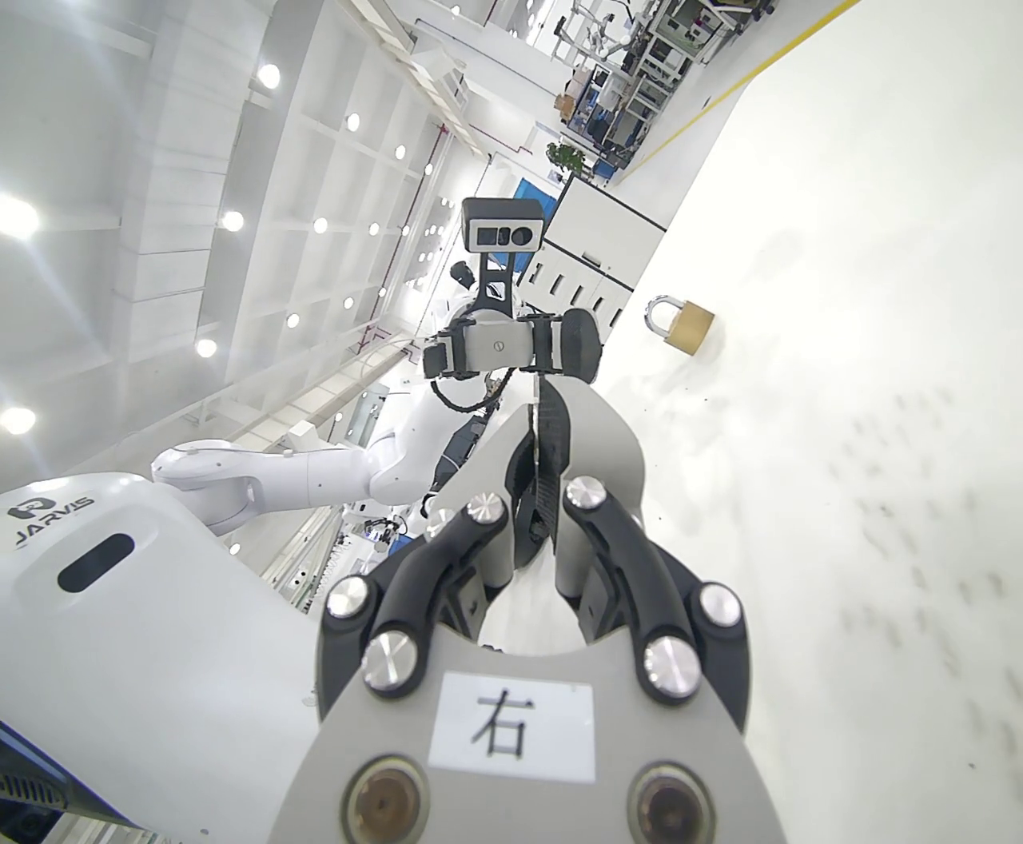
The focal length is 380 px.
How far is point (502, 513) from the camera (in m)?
0.083
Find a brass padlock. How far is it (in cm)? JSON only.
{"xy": [690, 324], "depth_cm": 36.3}
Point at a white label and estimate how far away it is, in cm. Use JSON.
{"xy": [495, 725], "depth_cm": 5.0}
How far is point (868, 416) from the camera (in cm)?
18.0
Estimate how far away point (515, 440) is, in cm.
11.3
